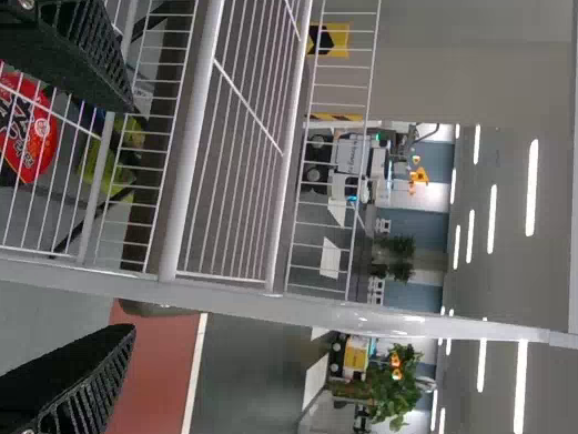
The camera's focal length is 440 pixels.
Q: How far from the camera would you say the spot at pixel <164, 285> is? Give it in cm. Number only.
A: 30
Q: How far from the camera would you say the spot at pixel <553, 39> is? Give it in cm. Number only.
A: 150
Q: How far from the camera would you say the spot at pixel <22, 353> is? Give it in cm. Number only.
A: 145
